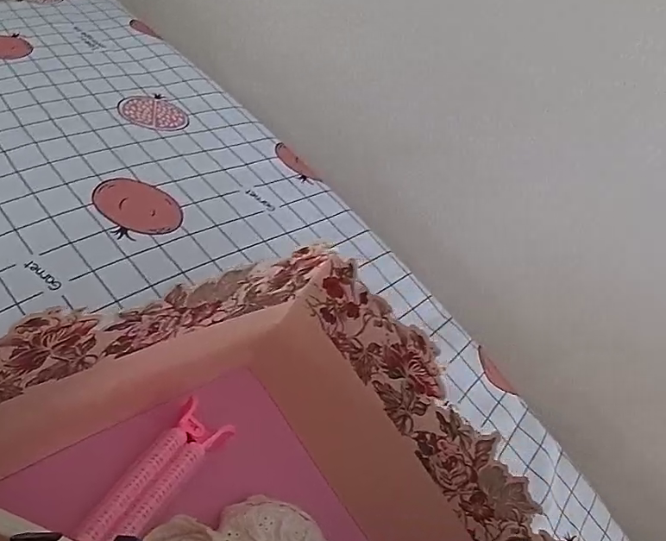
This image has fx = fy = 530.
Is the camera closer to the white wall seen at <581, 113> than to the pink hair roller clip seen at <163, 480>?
No

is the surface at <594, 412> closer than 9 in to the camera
No

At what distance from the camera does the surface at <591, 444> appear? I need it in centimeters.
50.6 cm

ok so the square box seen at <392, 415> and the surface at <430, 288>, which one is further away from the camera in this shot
The surface at <430, 288>

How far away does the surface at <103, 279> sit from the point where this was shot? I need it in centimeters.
32.6 cm

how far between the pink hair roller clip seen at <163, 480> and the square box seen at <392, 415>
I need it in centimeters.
12.3 cm

